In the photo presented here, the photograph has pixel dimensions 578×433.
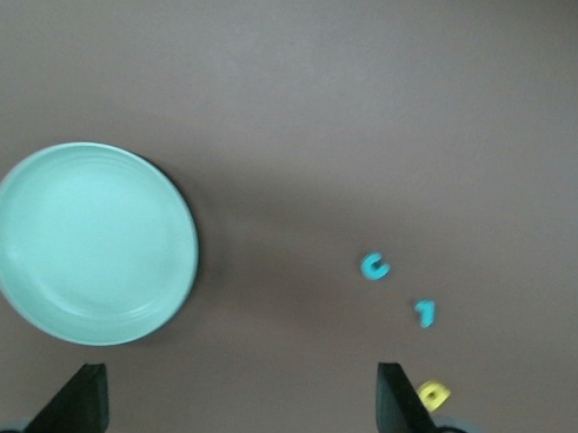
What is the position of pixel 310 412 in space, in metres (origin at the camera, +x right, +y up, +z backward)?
(0.022, -0.206, -0.488)

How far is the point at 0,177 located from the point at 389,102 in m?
0.381

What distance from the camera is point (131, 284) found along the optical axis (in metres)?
0.450

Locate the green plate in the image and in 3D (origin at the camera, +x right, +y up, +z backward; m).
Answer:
(93, 244), at (-0.193, -0.027, -0.444)

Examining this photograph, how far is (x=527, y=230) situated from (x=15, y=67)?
0.510 meters

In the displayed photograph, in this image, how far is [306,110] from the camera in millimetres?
421

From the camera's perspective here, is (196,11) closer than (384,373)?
No

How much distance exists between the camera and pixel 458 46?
0.410 meters

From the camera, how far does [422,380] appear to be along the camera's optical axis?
18.91 inches

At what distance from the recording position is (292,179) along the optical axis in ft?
1.427

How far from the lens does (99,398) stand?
5.63 inches

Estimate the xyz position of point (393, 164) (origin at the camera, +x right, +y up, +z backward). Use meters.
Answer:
(0.098, 0.050, -0.432)

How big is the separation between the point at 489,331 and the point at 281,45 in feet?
1.137

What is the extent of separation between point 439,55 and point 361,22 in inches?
3.01

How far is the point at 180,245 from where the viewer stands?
436 mm

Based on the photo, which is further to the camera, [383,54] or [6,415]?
[6,415]

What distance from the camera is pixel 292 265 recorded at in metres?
0.453

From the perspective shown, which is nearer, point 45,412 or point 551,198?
point 45,412
